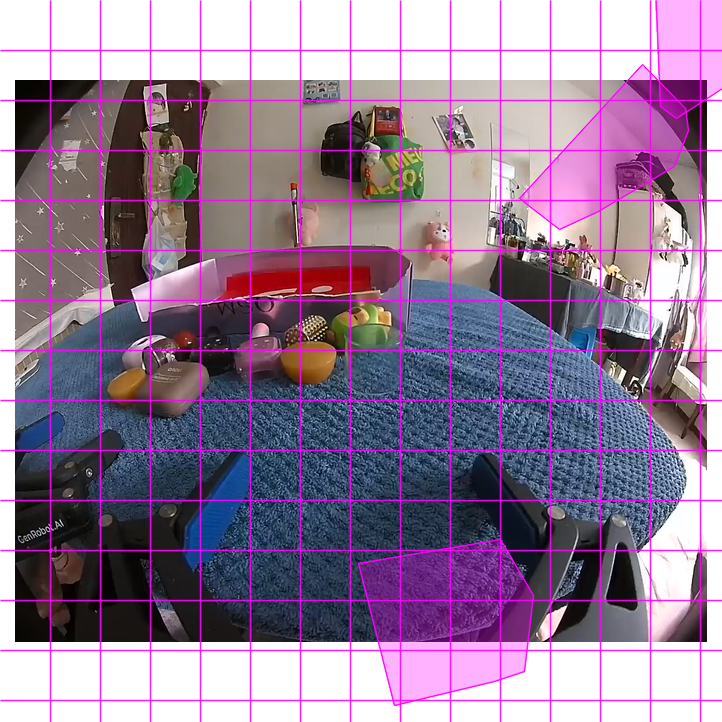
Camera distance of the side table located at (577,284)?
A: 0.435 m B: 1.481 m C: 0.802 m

C

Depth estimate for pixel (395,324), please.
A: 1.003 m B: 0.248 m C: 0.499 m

B

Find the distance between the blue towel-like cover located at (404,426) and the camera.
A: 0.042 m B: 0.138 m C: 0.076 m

B

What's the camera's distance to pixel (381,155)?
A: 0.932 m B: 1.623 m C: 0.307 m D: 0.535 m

A

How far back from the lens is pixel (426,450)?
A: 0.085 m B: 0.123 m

B

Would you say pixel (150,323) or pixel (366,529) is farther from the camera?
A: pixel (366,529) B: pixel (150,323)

B

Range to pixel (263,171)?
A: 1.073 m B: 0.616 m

A

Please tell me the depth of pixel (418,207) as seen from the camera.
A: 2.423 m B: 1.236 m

B

